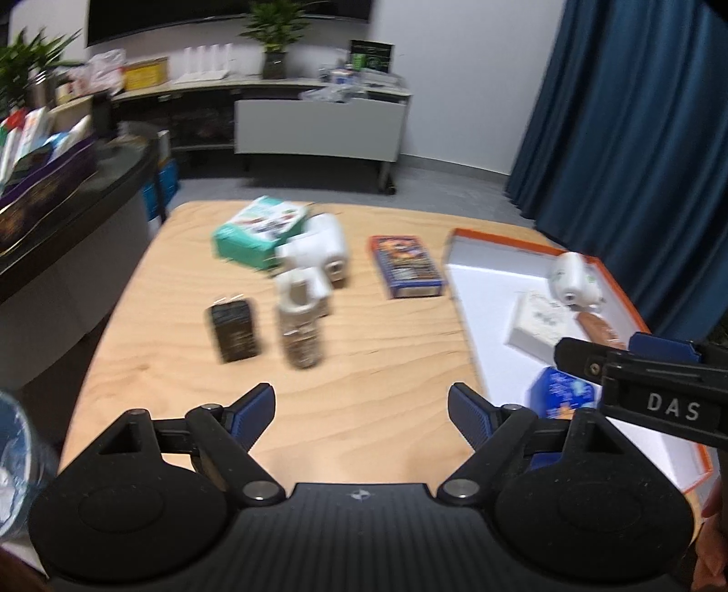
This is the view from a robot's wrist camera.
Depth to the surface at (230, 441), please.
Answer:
about 7.9cm
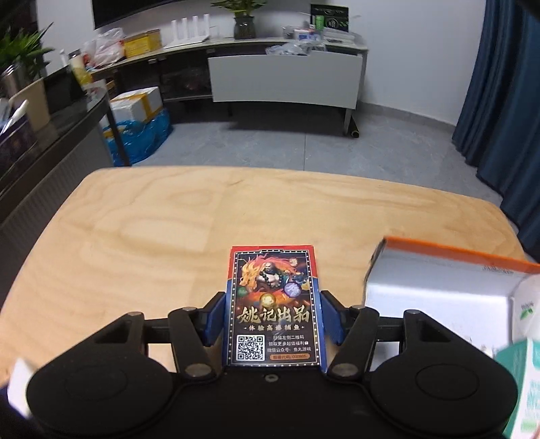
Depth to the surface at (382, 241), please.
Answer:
about 14.7cm
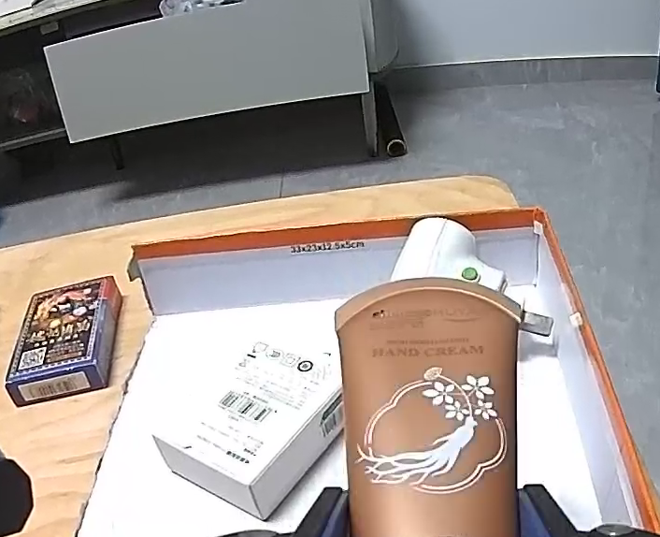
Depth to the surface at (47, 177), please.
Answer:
about 168.3cm
